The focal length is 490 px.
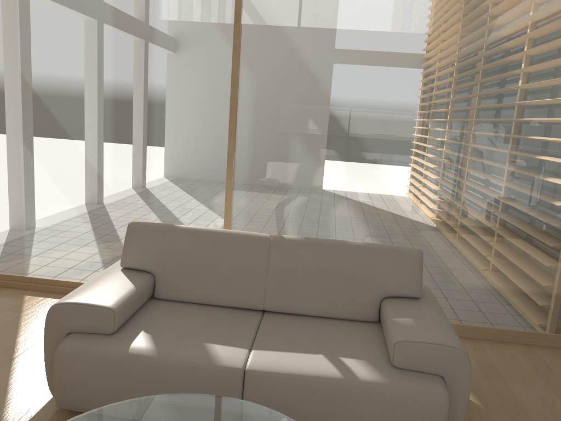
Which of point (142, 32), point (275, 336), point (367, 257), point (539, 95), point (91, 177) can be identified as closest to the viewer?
point (275, 336)

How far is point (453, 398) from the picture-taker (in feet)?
7.41

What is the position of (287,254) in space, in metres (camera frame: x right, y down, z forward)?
(0.04, 0.25, 2.82)

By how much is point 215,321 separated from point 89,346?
25.5 inches

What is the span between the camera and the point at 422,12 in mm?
3290

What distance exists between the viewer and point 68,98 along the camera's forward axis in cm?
368

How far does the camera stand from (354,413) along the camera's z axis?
2156 millimetres

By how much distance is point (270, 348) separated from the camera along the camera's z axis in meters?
2.37

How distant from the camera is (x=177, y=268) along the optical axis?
2.85m

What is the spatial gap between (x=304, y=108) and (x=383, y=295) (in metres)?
1.47

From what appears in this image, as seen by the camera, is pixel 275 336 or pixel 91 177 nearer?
pixel 275 336

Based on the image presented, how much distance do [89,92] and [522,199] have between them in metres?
3.26

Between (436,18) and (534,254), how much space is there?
1.81 metres

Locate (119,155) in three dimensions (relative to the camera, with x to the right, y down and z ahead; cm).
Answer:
(-123, -42, 372)

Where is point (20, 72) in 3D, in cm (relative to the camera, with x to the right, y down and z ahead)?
(-197, -105, 368)

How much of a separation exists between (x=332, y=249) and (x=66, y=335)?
4.85 feet

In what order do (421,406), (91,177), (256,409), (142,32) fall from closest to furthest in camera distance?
(256,409)
(421,406)
(142,32)
(91,177)

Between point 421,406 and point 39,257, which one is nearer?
point 421,406

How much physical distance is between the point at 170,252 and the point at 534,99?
2627mm

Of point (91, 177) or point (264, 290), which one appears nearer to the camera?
point (264, 290)

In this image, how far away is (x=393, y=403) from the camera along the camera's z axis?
7.02 ft

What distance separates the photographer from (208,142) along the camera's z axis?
11.9ft

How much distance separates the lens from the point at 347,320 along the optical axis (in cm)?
276
